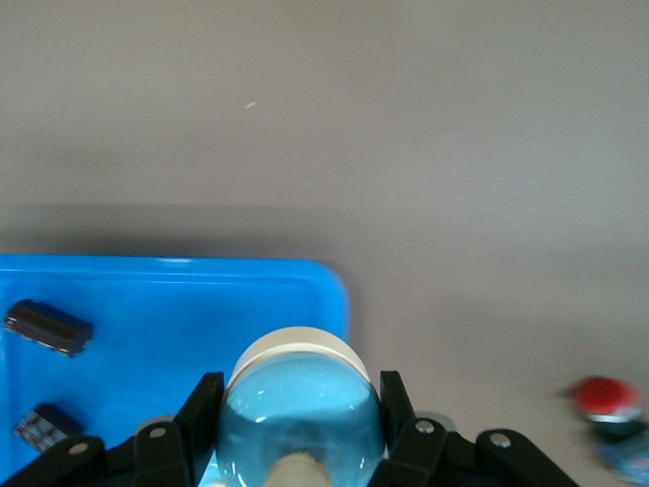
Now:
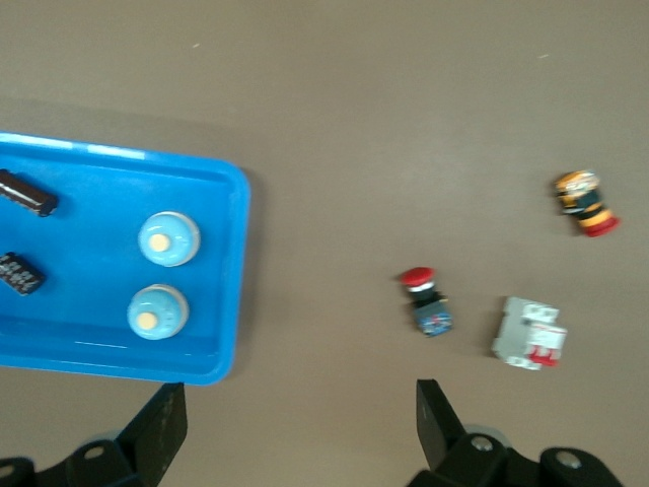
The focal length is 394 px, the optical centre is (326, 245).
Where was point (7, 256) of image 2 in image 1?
[35, 412]
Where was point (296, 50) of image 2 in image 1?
[389, 90]
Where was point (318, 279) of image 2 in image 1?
[450, 404]
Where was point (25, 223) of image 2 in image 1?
[54, 363]
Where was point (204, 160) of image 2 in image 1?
[280, 263]
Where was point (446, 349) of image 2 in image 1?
out of view
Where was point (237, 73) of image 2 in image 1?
[311, 133]
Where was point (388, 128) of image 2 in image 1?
[532, 181]
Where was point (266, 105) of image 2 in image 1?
[354, 171]
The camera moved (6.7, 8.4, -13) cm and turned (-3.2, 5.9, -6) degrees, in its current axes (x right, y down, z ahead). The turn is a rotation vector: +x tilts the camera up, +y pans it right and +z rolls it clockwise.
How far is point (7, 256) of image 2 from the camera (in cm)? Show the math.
In image 1: (35, 412)
Lens distortion: small
Corrected for the turn = (35, 412) rotated by (3.2, -5.9, 6) degrees = (-42, 365)
Shift in y = 365 - 256 = 109 px
Pixels from centre = 365 - 245 = 120 px
Depth = (focal length * move down - pixels from centre * move ahead) / shift = (394 * 8.4 - 120 * (-13)) / 109 = (3309.6 - (-1560)) / 109 = 4869.6 / 109 = 44.7 cm
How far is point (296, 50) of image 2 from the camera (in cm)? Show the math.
In image 1: (389, 90)
Lens distortion: small
Corrected for the turn = (389, 90) rotated by (3.2, -5.9, 6) degrees = (366, 72)
Shift in x = 366 - 296 = 70 px
Pixels from centre = 366 - 326 = 40 px
Depth = (focal length * move right - pixels from centre * move ahead) / shift = (394 * 6.7 - 40 * (-13)) / 70 = (2639.8 - (-520)) / 70 = 3159.8 / 70 = 45.1 cm
